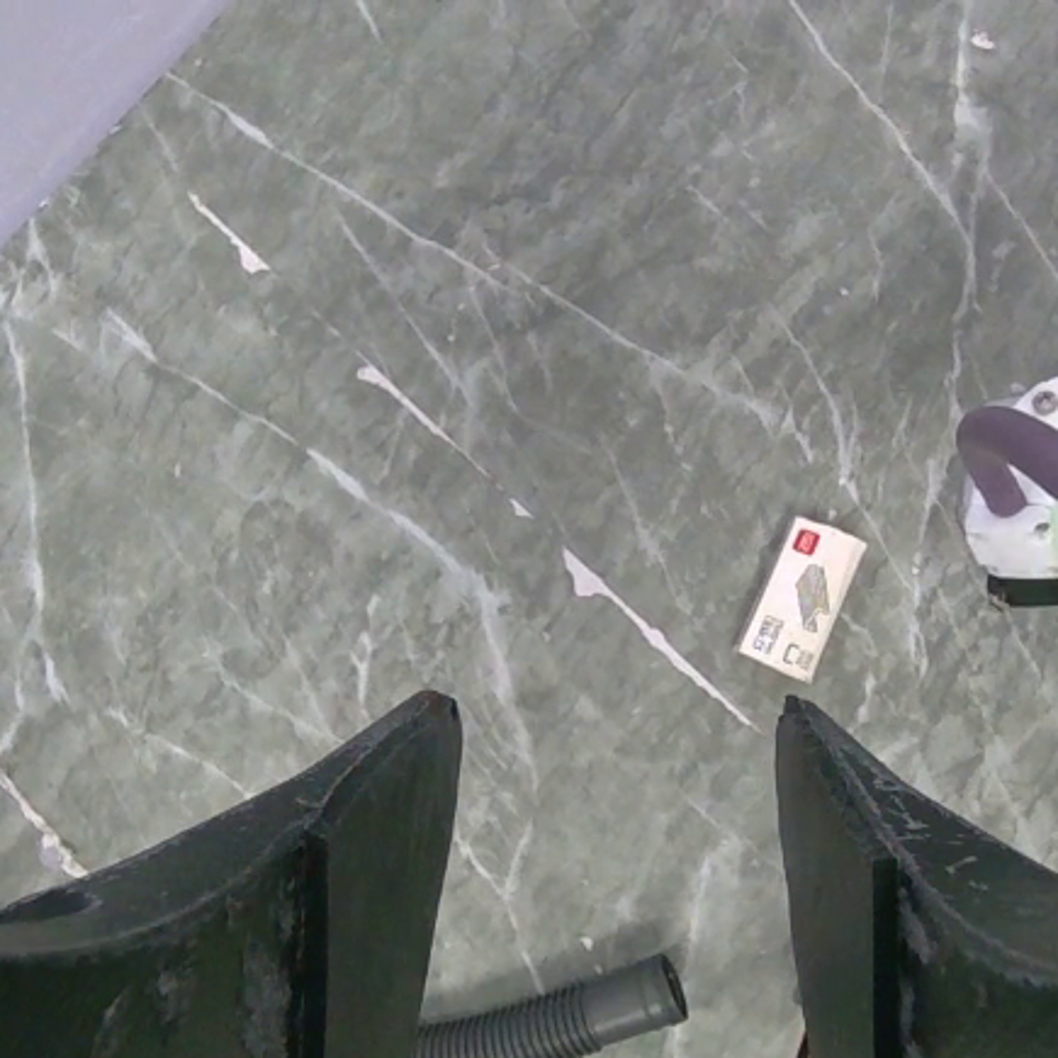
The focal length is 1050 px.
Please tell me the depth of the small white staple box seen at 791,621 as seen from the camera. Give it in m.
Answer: The range from the camera to the small white staple box seen at 791,621 is 0.374 m.
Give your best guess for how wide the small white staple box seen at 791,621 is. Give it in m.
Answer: The small white staple box seen at 791,621 is approximately 0.028 m in width.
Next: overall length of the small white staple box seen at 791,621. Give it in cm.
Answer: The overall length of the small white staple box seen at 791,621 works out to 5.4 cm.
